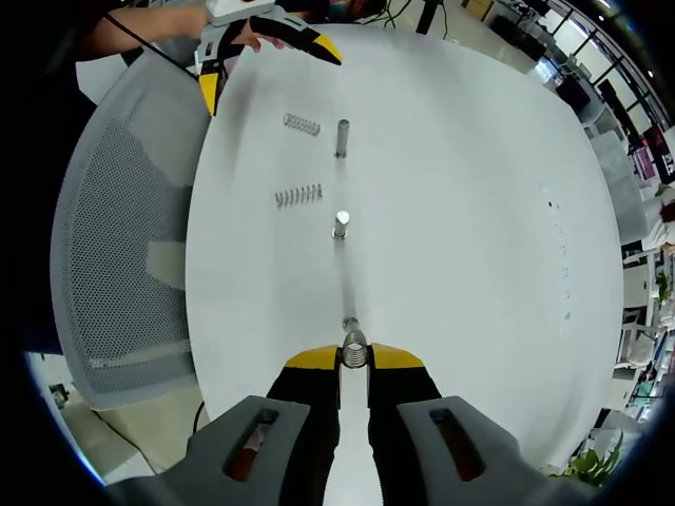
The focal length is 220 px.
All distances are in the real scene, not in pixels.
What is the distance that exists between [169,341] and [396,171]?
355 millimetres

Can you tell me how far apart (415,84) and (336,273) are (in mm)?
338

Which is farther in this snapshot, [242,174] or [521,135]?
[521,135]

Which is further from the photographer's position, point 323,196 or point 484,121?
point 484,121

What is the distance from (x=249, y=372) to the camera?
0.665 ft

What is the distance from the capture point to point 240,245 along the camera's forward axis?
0.744 feet

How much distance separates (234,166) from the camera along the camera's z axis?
24.2 cm

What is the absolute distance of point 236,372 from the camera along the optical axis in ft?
0.660

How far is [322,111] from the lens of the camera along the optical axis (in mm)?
266

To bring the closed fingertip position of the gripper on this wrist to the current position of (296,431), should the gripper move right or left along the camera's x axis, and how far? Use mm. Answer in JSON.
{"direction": "left", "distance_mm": 17}

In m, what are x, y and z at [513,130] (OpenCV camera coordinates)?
(0.327, -0.236, 0.302)

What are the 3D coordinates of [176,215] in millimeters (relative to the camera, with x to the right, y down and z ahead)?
(-230, -47, 236)

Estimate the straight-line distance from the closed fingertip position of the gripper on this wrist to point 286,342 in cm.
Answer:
11.6

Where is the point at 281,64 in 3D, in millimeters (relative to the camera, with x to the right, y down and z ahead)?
(-117, -329, 283)

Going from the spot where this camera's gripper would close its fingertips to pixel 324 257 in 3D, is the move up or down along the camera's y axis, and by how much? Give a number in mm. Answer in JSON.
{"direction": "up", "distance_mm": 54}

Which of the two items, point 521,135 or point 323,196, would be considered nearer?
point 323,196

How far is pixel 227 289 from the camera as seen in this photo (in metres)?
0.217

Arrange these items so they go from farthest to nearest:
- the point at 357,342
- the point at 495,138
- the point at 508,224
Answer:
the point at 495,138
the point at 508,224
the point at 357,342

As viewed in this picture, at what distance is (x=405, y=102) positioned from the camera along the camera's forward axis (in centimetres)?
28.2

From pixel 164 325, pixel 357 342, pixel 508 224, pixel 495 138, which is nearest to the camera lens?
pixel 357 342

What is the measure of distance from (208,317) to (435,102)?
1.459 feet

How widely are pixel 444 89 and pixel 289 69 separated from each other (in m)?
0.276

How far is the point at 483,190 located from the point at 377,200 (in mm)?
161

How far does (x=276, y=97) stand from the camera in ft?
0.875

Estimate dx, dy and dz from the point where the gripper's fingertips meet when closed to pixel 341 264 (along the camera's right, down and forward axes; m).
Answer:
(-0.010, -0.047, 0.107)

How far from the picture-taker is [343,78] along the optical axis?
0.928ft

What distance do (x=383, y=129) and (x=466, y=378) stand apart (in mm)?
344
